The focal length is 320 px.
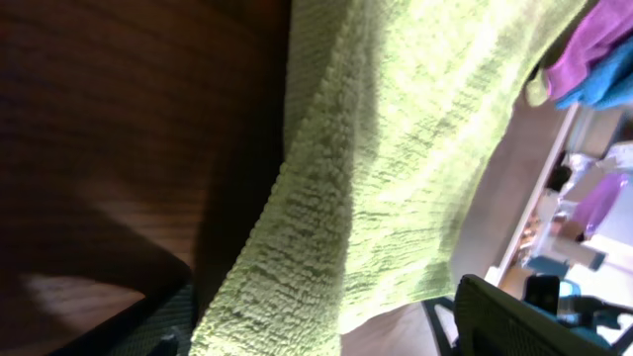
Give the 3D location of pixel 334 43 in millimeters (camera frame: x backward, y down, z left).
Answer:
(-83, -35, -4)

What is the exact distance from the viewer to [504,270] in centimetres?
98.0

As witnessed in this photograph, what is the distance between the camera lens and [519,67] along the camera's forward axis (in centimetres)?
25.7

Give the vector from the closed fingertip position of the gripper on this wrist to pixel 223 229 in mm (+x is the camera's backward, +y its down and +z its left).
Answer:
(-6, -18, 29)

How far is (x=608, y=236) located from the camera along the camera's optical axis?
141.2cm

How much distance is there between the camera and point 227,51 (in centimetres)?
8.1

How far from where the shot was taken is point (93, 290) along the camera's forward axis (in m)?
0.078

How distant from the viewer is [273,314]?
0.092m

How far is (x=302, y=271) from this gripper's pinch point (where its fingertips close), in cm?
0.9

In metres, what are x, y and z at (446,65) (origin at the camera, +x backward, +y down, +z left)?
(-0.167, -0.059, -0.067)

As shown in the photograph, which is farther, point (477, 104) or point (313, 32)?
point (477, 104)

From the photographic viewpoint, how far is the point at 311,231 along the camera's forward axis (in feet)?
0.297

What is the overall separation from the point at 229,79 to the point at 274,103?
0.017 meters

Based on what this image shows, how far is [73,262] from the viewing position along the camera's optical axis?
0.072m

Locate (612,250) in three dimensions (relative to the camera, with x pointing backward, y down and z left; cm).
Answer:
(-139.1, 31.5, -128.3)

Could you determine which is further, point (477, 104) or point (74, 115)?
point (477, 104)

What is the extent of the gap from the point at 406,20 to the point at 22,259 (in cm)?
13.8

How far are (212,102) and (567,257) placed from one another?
1.740 m

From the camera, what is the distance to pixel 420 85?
0.155m

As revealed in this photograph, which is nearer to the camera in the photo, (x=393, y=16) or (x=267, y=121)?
(x=267, y=121)

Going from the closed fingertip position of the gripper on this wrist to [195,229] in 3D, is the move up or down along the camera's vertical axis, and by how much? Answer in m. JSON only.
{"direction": "up", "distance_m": 0.019}

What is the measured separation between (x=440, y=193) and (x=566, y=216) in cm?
153.4

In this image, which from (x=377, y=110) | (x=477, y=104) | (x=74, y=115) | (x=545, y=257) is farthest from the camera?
(x=545, y=257)

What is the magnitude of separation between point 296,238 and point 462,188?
219mm

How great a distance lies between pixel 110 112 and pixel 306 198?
1.94 inches

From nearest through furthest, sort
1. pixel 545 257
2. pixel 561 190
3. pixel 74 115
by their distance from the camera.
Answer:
pixel 74 115
pixel 561 190
pixel 545 257

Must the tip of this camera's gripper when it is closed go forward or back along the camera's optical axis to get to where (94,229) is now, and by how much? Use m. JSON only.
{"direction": "back", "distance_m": 0.022}
